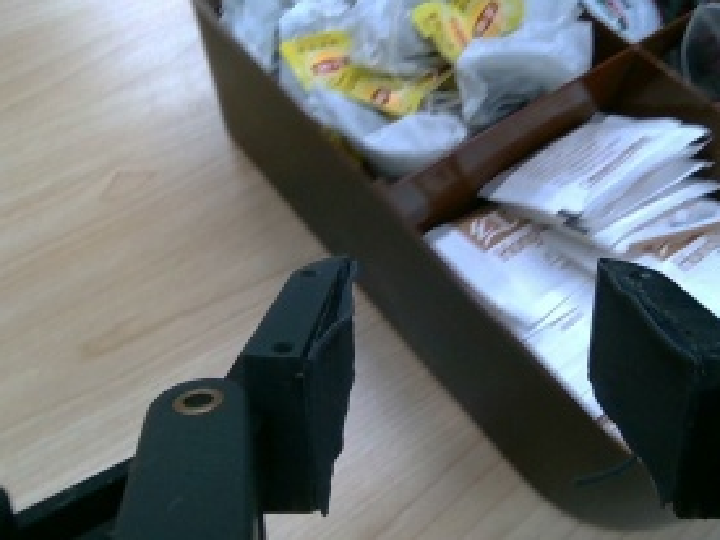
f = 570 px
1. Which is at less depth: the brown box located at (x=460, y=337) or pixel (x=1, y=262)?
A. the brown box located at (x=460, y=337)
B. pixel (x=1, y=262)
A. the brown box located at (x=460, y=337)
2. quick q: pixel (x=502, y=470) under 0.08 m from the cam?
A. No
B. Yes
A. No
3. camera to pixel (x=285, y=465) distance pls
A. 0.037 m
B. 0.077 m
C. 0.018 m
B. 0.077 m
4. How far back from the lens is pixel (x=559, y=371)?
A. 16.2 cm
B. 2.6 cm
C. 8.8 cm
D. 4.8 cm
A. 16.2 cm
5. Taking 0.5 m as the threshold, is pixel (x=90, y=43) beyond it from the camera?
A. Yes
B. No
B. No
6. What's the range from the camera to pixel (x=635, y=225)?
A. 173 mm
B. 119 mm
A. 173 mm
